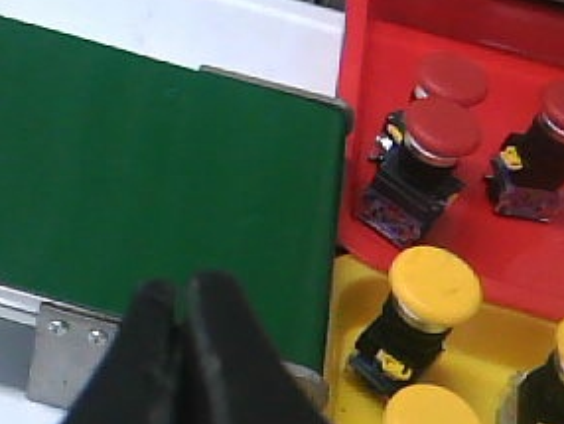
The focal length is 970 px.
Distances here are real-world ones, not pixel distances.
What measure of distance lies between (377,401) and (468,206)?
142 mm

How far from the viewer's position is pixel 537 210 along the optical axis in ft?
1.80

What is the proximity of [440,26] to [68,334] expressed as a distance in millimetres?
367

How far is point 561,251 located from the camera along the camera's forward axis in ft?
1.80

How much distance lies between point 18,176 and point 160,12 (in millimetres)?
232

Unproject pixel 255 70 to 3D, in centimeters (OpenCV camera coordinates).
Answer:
(-1.6, -8.6, 58.5)

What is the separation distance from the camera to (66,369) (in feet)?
1.29

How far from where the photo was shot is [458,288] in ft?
1.36

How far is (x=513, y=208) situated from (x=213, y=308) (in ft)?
1.52

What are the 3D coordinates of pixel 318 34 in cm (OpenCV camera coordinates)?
(2.4, -11.4, 62.1)

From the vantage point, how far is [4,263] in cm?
37.0

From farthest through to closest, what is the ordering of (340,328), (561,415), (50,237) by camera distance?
(340,328)
(561,415)
(50,237)

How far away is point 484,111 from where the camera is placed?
0.61 metres

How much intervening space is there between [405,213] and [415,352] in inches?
3.65

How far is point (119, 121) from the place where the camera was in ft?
1.42

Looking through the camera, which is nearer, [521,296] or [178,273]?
[178,273]

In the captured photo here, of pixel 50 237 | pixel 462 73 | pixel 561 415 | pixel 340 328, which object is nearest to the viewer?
pixel 50 237

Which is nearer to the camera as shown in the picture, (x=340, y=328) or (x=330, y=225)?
(x=330, y=225)

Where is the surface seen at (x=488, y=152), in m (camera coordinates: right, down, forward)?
(0.120, -0.036, 0.587)

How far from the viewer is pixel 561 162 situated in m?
0.52

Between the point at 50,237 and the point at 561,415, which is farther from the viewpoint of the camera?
the point at 561,415

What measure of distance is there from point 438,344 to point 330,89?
210 mm

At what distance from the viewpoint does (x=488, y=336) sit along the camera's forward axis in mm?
483
